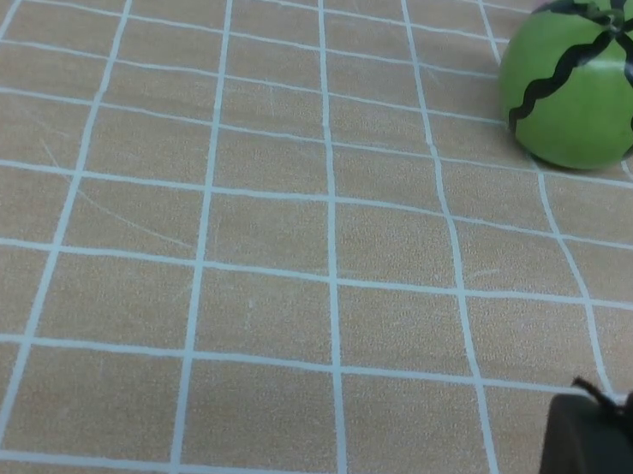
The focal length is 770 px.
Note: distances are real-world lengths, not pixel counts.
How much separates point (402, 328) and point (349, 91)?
5.54 inches

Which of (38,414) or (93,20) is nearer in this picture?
(38,414)

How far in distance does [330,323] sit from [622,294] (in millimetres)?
120

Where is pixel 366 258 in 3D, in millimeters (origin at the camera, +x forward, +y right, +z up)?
(286, 18, -8)

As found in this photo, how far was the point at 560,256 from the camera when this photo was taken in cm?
30.8

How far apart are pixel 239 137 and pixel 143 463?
5.99 inches

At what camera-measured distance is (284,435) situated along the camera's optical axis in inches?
8.95

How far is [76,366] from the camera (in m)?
0.229

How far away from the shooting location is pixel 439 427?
240mm

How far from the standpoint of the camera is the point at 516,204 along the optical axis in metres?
0.327

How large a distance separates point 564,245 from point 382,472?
136 millimetres

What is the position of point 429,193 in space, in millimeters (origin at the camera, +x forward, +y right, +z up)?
(320, 47, 18)

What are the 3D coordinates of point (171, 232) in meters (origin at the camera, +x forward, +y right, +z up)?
(0.275, -0.052, 0.002)

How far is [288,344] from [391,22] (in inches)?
9.10

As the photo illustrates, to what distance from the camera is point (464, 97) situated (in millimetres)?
381

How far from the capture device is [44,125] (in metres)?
0.303

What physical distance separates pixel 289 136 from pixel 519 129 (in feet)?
0.329

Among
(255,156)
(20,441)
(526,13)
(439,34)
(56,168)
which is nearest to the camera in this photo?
(20,441)

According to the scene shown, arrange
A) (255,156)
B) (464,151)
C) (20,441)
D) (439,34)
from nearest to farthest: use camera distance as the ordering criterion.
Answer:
(20,441)
(255,156)
(464,151)
(439,34)

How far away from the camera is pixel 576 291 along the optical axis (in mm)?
296

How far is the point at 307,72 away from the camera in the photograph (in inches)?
14.51

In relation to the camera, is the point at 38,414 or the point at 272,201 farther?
the point at 272,201

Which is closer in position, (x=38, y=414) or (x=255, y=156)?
(x=38, y=414)
